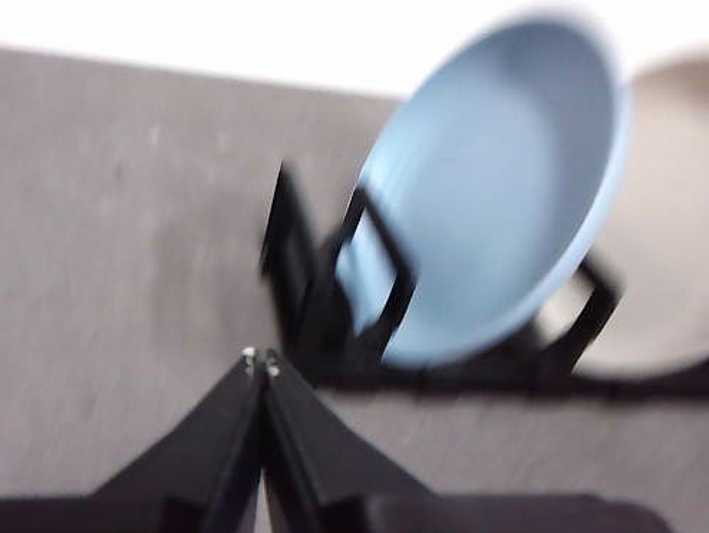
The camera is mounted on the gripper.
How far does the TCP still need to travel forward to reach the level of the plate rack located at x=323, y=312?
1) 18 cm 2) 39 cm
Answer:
1) 18 cm
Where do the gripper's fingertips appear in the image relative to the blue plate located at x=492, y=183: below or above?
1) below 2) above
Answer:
1) below
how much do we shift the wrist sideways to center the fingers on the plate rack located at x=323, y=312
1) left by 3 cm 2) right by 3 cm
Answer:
2) right by 3 cm
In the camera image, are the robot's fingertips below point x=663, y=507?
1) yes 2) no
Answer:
2) no
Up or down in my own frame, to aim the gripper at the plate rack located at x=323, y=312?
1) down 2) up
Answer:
1) down
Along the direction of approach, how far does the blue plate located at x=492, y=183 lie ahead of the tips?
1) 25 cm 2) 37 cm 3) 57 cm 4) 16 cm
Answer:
1) 25 cm
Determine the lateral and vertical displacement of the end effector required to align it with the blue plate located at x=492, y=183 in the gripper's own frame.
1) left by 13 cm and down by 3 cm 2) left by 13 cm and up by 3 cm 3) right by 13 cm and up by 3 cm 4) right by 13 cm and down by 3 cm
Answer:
4) right by 13 cm and down by 3 cm
